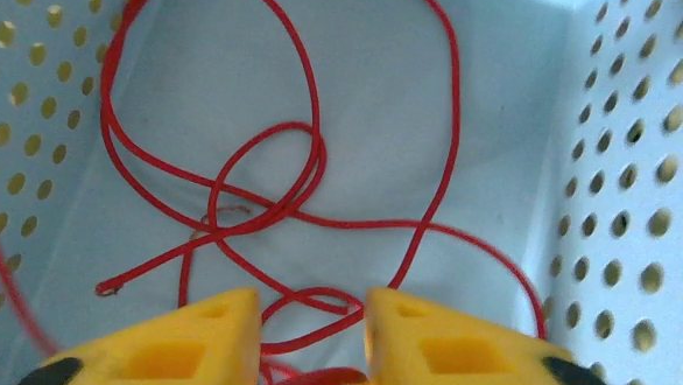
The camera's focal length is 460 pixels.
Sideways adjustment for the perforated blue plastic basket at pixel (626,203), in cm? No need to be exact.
Looks like 10 centimeters right.
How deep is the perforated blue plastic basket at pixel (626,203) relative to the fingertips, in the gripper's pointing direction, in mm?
That'd be 46 millimeters.
